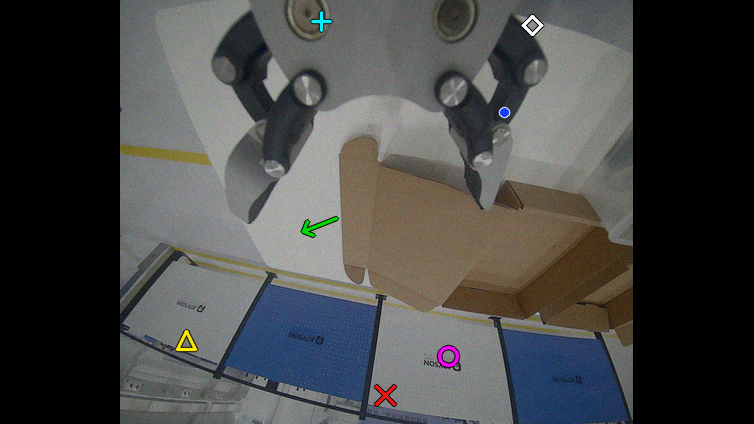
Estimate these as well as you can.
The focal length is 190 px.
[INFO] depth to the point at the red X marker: 178.3cm.
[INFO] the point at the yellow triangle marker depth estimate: 186.1cm.
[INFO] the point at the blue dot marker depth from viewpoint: 7.5cm.
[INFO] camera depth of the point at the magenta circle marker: 206.5cm.
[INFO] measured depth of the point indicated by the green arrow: 45.8cm.
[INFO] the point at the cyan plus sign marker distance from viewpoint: 4.5cm.
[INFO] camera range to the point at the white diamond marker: 17.1cm.
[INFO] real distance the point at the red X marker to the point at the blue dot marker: 244.9cm.
